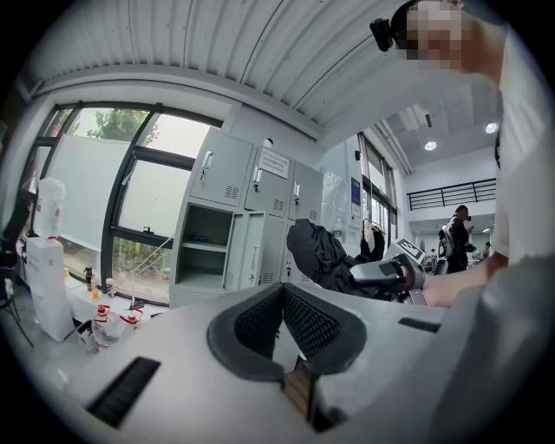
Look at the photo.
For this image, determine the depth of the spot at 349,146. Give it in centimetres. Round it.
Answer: 216
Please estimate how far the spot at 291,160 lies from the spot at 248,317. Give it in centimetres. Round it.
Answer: 96
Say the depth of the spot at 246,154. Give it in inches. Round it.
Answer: 29
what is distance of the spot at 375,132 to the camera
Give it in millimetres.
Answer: 3097
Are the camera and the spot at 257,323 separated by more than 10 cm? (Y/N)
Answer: N
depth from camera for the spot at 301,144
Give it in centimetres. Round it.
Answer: 156
